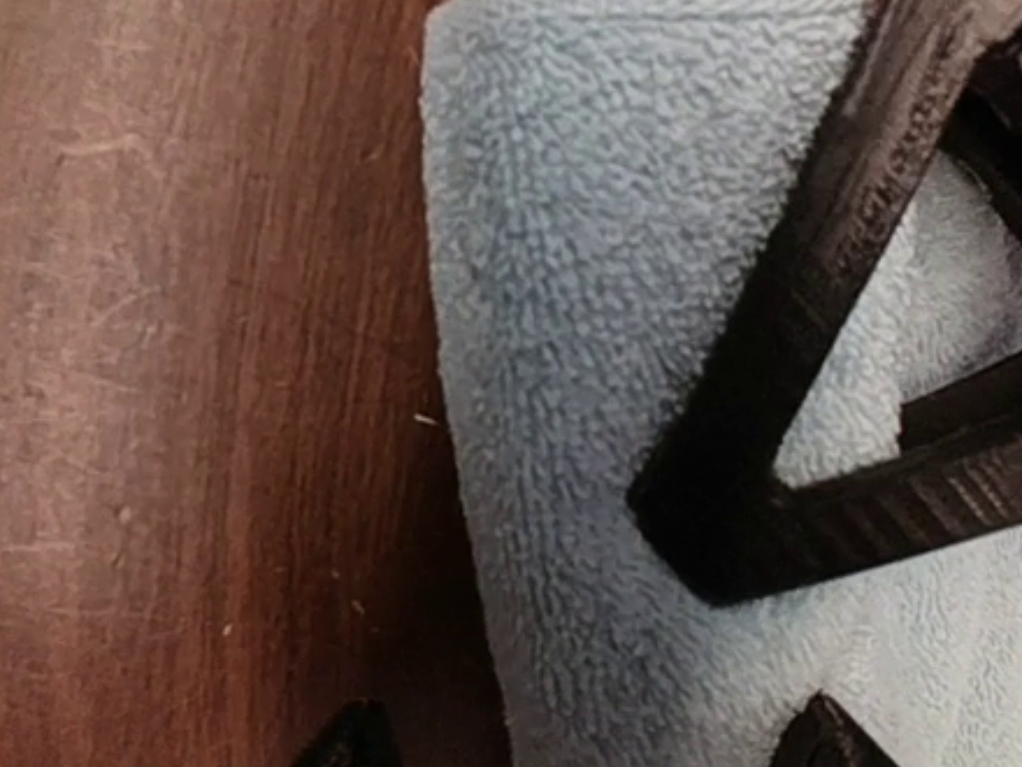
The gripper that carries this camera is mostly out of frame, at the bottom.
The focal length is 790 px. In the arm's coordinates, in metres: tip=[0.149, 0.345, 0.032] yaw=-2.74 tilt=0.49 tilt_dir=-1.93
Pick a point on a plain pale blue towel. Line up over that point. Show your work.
Plain pale blue towel: at (628, 91)
Spot straight below the gripper: (588, 742)
Offset right in the image ≈ 0.000 m
Offset up in the image ≈ 0.077 m
Image right, in the arm's axes = (cos(yaw), sin(yaw)) = (cos(-2.74), sin(-2.74)) = (-0.920, -0.391)
Image up, in the arm's axes = (-sin(yaw), cos(yaw)) = (0.391, -0.920)
Move = offset right × image right + offset up × image up = 0.000 × (-0.920, -0.391) + 0.077 × (0.391, -0.920) = (0.030, -0.071) m
Goal = tip + move = (0.149, 0.345) + (0.030, -0.071) = (0.179, 0.274) m
Distance to move = √(0.030² + (-0.071)²) = 0.077 m
Lined up already (within 0.02 m)? 0.077 ≥ 0.02, so no
